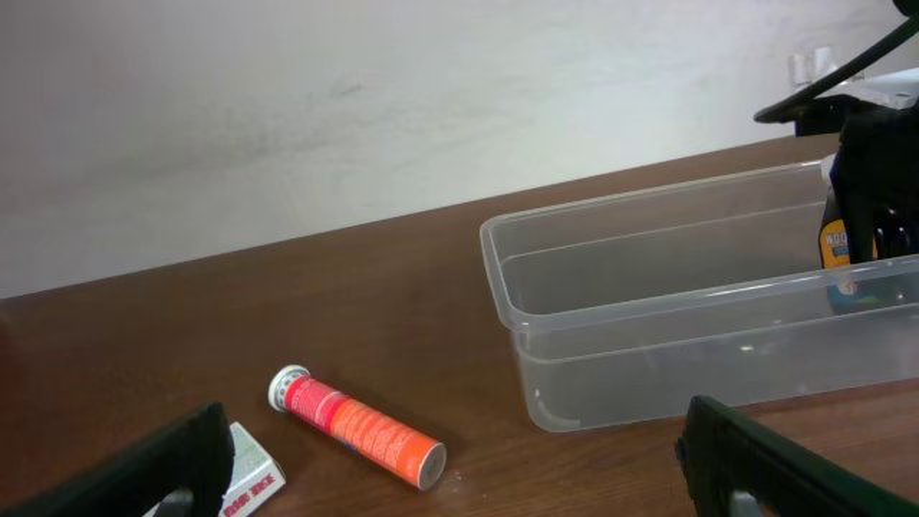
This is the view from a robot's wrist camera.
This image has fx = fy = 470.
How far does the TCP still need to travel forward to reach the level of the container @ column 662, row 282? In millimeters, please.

260 mm

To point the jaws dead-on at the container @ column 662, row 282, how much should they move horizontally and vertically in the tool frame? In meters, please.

Right 0.163 m; down 0.110 m

